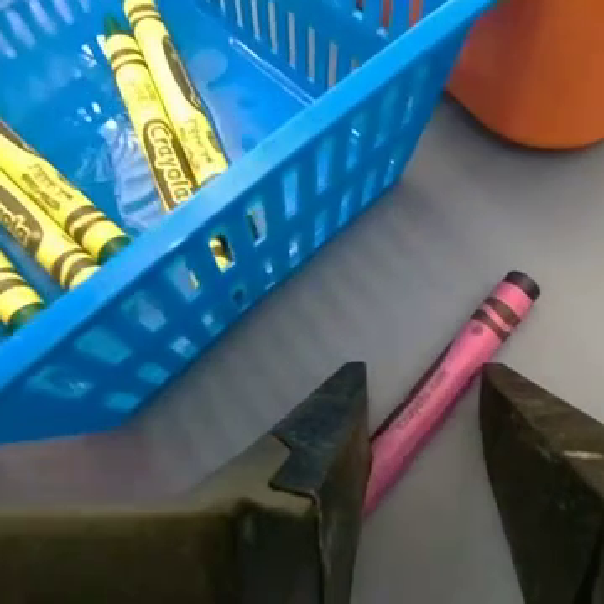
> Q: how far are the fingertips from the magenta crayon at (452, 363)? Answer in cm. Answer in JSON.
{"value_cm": 1.1}
